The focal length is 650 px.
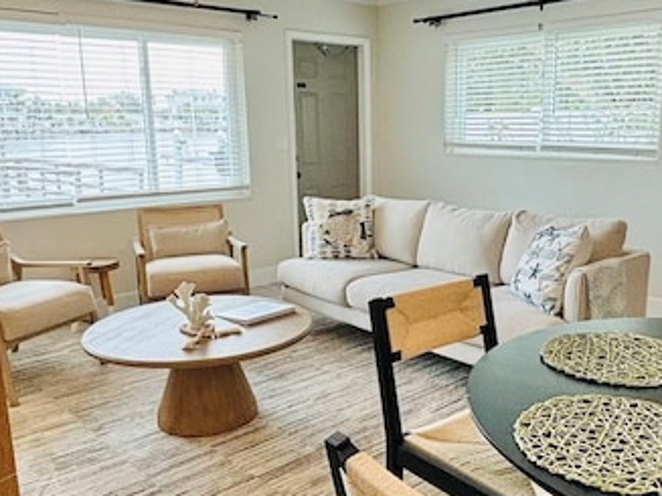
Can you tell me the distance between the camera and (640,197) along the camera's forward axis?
14.4 feet

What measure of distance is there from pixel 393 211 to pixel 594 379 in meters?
3.01

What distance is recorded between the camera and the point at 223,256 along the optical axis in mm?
4717

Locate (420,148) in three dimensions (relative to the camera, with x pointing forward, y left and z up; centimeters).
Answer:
(598, -84, 92)

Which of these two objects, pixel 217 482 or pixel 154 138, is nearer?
pixel 217 482

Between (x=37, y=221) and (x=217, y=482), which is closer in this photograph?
(x=217, y=482)

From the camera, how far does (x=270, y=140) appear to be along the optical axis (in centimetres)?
561

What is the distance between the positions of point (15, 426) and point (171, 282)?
4.28 feet

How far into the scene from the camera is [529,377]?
1.50 metres

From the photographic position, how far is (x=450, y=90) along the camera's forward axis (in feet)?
18.5

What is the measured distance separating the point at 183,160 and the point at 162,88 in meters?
0.57

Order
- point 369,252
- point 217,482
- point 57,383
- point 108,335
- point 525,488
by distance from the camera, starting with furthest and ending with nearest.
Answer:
1. point 369,252
2. point 57,383
3. point 108,335
4. point 217,482
5. point 525,488

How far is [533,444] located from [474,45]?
476 cm

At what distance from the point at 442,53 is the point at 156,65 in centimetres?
238

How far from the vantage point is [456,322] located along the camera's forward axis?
75.8 inches

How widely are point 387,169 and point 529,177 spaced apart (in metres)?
1.62

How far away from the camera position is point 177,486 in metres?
2.54

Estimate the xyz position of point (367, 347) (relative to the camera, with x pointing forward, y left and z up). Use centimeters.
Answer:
(398, -24, -61)

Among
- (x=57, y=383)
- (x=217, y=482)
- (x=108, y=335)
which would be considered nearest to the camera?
(x=217, y=482)

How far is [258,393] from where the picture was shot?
338cm

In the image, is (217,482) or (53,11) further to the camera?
(53,11)

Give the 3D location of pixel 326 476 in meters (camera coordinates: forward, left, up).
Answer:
(2.56, 0.01, -0.91)

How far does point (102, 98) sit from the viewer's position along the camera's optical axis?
15.8ft
